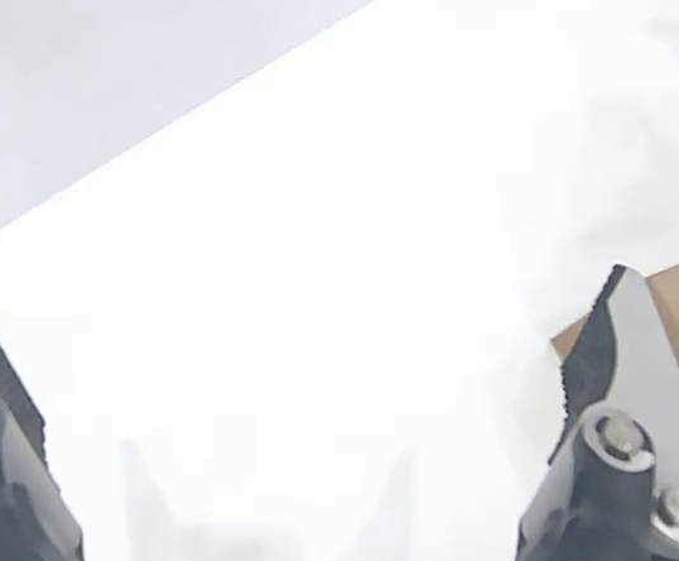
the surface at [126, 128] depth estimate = 106.8 cm
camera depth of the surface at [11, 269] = 28.6 cm
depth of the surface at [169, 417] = 27.5 cm
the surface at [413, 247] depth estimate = 34.2 cm
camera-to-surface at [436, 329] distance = 32.4 cm
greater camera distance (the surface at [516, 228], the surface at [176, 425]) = the surface at [516, 228]
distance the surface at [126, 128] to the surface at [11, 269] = 85.8 cm
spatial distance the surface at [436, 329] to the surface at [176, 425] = 14.0 cm
